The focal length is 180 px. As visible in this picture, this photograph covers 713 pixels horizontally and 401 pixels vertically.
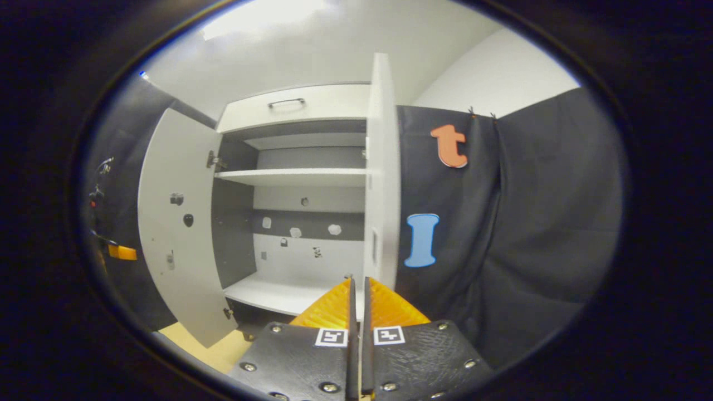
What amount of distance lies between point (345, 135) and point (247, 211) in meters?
0.479

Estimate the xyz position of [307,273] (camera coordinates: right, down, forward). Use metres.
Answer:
(-0.200, 0.313, 0.648)

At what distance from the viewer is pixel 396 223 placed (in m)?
0.137

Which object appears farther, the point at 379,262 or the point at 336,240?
the point at 336,240

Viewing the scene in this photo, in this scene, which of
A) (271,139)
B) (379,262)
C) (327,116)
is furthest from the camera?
(271,139)

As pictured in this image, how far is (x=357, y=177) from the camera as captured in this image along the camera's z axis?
45.1cm

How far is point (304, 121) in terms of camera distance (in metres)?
0.371

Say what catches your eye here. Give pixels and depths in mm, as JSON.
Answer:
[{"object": "dark handle", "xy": [288, 102], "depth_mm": 361}]

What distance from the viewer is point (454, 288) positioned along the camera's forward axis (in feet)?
2.250

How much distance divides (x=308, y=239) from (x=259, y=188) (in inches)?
12.05

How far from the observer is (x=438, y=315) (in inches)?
28.36

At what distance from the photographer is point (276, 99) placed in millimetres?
360

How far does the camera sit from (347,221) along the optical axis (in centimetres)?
64.2

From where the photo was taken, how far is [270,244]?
641 mm

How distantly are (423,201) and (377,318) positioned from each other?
698 millimetres

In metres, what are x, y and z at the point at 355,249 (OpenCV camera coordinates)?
(-0.010, 0.190, 0.645)

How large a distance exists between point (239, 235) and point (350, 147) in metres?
0.555

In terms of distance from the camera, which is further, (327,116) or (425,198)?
(425,198)
